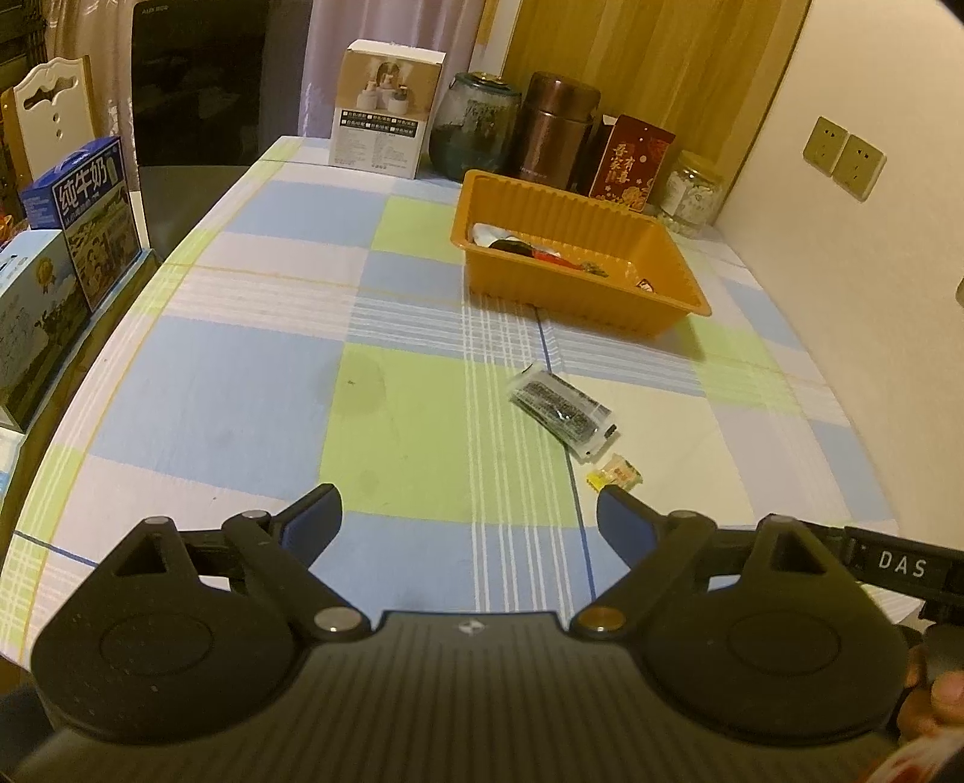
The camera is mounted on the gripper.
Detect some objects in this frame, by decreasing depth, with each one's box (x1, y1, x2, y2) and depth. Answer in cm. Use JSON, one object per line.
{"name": "glass jar with lid", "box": [659, 151, 724, 237], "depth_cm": 65.4}
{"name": "red box", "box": [588, 115, 675, 213], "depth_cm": 61.6}
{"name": "brown metal canister", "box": [507, 72, 601, 190], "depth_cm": 57.7}
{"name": "glass jar with lid", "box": [429, 72, 521, 182], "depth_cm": 57.0}
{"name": "white cardboard box", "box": [329, 40, 446, 178], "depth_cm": 50.9}
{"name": "orange plastic basket", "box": [451, 170, 712, 336], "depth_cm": 49.8}
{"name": "clear plastic snack packet", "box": [509, 365, 617, 460], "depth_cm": 32.9}
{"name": "clear plastic snack packet", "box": [586, 455, 642, 492], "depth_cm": 31.5}

